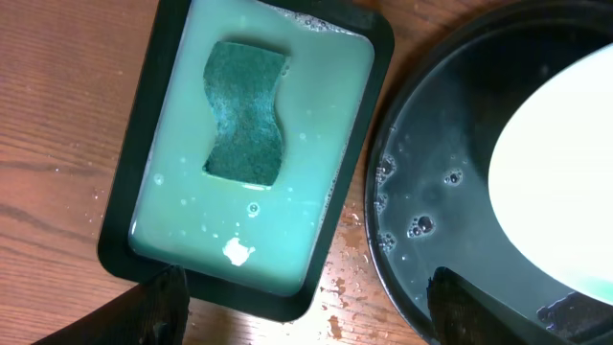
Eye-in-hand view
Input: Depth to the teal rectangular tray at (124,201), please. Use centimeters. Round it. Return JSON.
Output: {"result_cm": 27}
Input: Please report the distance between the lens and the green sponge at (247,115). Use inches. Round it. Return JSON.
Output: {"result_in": 10}
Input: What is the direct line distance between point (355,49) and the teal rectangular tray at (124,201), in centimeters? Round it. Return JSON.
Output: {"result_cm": 25}
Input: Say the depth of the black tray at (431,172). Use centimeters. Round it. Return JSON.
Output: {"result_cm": 30}
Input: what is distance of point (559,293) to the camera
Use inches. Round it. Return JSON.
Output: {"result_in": 12}
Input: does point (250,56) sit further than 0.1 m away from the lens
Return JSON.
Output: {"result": true}
